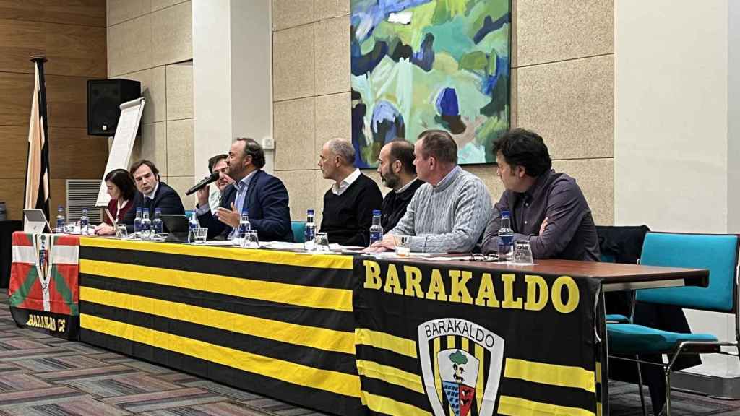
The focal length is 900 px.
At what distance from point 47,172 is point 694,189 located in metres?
6.69

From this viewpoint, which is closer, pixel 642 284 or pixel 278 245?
pixel 642 284

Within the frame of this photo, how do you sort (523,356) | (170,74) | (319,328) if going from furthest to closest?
(170,74) → (319,328) → (523,356)

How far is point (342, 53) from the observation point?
7215 mm

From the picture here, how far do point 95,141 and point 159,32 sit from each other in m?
1.89

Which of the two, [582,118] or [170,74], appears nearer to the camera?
[582,118]

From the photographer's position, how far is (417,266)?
332 centimetres

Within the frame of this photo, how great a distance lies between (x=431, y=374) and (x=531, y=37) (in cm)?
301

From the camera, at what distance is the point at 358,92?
695 centimetres

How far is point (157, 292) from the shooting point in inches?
193

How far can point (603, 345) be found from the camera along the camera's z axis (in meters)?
2.74

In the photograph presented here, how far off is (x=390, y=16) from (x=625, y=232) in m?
2.90

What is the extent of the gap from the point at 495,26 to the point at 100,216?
20.6 feet

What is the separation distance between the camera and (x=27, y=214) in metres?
6.64

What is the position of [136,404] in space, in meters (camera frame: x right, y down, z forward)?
(-1.05, 0.88, 4.07)

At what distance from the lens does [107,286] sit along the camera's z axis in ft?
17.8

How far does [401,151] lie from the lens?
4.79 metres

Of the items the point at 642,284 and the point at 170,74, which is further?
the point at 170,74

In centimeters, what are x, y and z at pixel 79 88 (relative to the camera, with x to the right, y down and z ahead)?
(-341, -140, 1059)

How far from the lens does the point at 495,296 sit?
9.78 ft

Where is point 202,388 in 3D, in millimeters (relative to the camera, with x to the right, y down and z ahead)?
(-812, 879, 4383)

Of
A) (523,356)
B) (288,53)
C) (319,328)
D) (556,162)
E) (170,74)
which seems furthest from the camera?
(170,74)

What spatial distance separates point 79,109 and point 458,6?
20.0 ft
